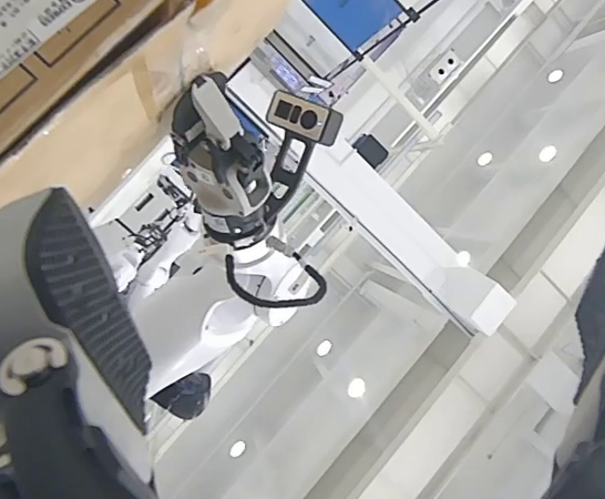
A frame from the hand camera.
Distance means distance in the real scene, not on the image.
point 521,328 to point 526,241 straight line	0.95 m
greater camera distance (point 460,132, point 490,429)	Point 460,132
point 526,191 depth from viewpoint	5.63 m
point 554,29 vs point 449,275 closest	Point 449,275
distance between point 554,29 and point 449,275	3.67 m
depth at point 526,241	5.58 m
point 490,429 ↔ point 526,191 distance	2.53 m
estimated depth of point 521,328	5.33 m
